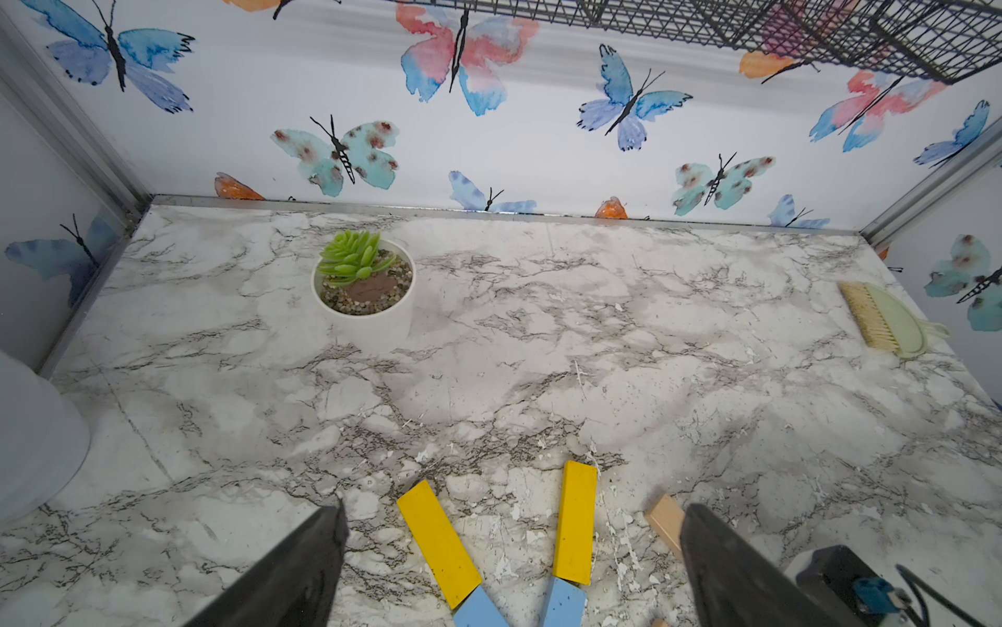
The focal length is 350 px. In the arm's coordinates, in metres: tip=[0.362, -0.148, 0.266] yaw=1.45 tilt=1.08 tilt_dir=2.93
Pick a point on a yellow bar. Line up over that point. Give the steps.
Yellow bar: pixel (457, 576)
Spot straight below the gripper: (455, 557)
Offset right in the image ≈ 0.002 m
Offset up in the image ≈ -0.012 m
Image right, in the arm's axes = (cos(yaw), sin(yaw)) = (cos(1.45), sin(1.45)) = (0.121, 0.993)
Image up, in the arm's axes = (-sin(yaw), cos(yaw)) = (-0.993, 0.121)
Move = offset right · image right + offset up · image up = 0.002 · (0.121, 0.993) + (-0.012) · (-0.993, 0.121) = (0.012, 0.001) m
New position = tip + move = (0.362, -0.148) + (0.012, 0.001) = (0.374, -0.147) m
Length of the move = √(0.012² + 0.001²) = 0.012 m
Lined up already (within 0.02 m)? 0.012 < 0.02, so yes
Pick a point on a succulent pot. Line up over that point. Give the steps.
Succulent pot: pixel (377, 332)
Spot straight below the gripper: (455, 557)
Offset right in the image ≈ -0.090 m
Offset up in the image ≈ 0.168 m
Image right, in the arm's axes = (cos(yaw), sin(yaw)) = (cos(1.45), sin(1.45)) = (0.121, 0.993)
Image up, in the arm's axes = (-sin(yaw), cos(yaw)) = (-0.993, 0.121)
Move = offset right · image right + offset up · image up = -0.090 · (0.121, 0.993) + 0.168 · (-0.993, 0.121) = (-0.178, -0.069) m
New position = tip + move = (0.362, -0.148) + (-0.178, -0.069) = (0.184, -0.217) m
Length of the move = √((-0.178)² + (-0.069)²) = 0.191 m
Lined up already (within 0.02 m)? 0.191 ≥ 0.02, so no
